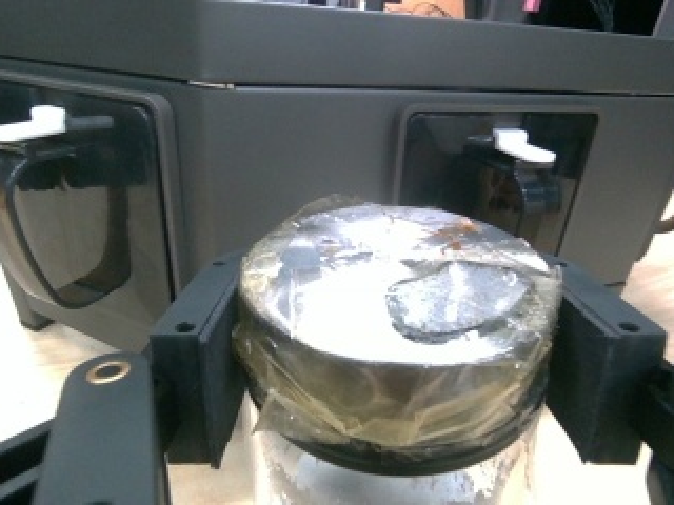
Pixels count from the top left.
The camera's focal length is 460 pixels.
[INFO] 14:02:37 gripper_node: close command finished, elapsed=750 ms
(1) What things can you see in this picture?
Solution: Gripper jaws, a taped lid on a clear container, a dark machine, black handles
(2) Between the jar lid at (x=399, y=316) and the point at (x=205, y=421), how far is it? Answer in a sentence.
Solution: Measured point to point, the point at (x=205, y=421) and the jar lid at (x=399, y=316) are 3.6 centimeters apart.
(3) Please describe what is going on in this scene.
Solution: A black gripper is closed around a round, shiny lid wrapped in yellowed clear tape, on top of a clear container. Behind it stands a large dark grey machine or cabinet with glossy black panels and black handles. The surface underneath is pale and brightly lit.
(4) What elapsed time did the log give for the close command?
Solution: 750 ms
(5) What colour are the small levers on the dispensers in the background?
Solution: The small levers are white.
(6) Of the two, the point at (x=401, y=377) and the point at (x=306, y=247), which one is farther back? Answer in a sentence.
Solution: Ranking the point at (x=401, y=377) and the point at (x=306, y=247) by depth, the farther comes out as the point at (x=306, y=247).
